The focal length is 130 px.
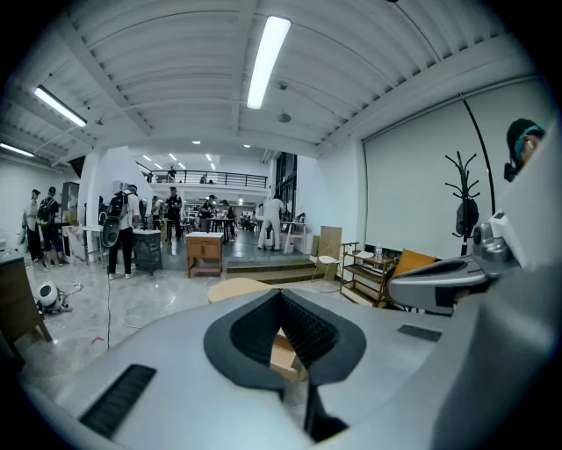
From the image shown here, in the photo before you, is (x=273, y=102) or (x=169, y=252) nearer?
(x=273, y=102)

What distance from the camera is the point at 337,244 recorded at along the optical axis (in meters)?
2.390

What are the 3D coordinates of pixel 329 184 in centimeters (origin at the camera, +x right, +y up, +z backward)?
(104.5, 86.6, -269.6)

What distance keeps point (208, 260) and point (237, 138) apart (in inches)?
98.38

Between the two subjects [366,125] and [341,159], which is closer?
[366,125]

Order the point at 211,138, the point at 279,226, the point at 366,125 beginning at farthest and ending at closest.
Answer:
the point at 279,226
the point at 211,138
the point at 366,125

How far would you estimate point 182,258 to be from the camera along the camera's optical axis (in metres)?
2.237

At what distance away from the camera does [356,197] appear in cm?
202.8

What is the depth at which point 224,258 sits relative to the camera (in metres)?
2.523

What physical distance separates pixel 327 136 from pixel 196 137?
274.3 centimetres

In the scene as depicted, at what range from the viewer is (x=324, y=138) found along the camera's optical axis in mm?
2629

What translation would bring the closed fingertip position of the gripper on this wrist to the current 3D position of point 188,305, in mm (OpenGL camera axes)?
(-1143, -941, -1190)

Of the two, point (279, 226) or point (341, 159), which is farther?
point (279, 226)

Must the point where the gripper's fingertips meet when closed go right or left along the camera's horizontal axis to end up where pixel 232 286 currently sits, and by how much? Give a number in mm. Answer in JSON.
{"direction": "left", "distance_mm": 448}

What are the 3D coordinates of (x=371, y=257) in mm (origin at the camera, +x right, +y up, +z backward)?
(1183, -423, -1516)

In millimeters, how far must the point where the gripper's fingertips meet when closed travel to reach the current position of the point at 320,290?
2194

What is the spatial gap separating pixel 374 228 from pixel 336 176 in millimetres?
1257

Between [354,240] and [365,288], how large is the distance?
30.70 inches

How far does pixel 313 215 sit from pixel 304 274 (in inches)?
59.90

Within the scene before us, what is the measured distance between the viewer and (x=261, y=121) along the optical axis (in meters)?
2.153

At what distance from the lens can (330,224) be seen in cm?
265.9

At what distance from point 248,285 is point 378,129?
2.930 metres

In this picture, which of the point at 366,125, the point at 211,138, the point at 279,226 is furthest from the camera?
the point at 279,226

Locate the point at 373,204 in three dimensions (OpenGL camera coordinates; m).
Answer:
(1.515, 0.331, -1.915)

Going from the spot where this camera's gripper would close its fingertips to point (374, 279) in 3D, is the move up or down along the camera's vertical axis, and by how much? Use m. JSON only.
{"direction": "down", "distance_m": 0.597}

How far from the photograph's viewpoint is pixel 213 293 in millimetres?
950

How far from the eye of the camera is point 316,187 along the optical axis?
3.198 m
